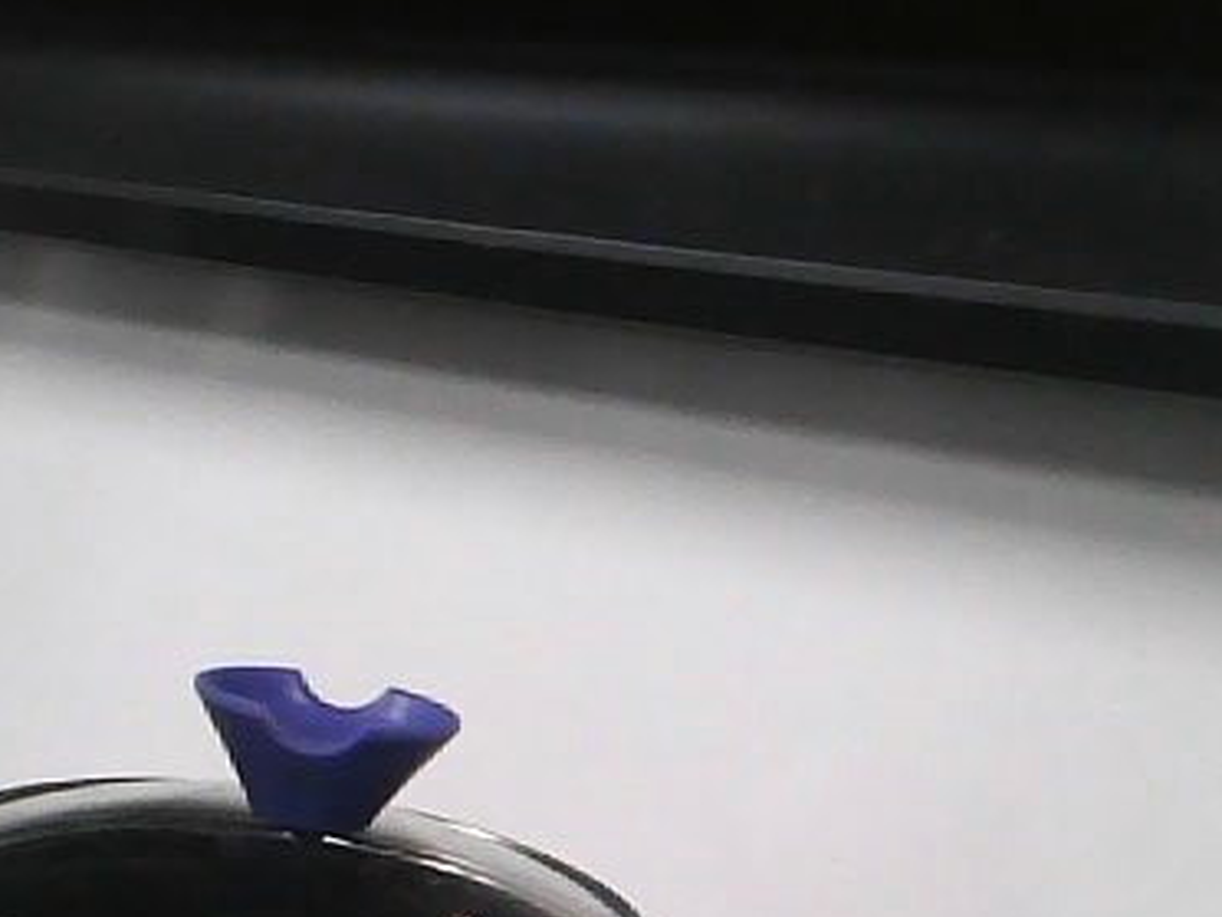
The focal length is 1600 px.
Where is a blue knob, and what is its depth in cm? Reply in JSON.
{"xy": [313, 760], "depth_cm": 35.0}
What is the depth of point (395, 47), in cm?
61.2
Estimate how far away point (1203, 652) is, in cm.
54.2
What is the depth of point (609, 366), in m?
0.627
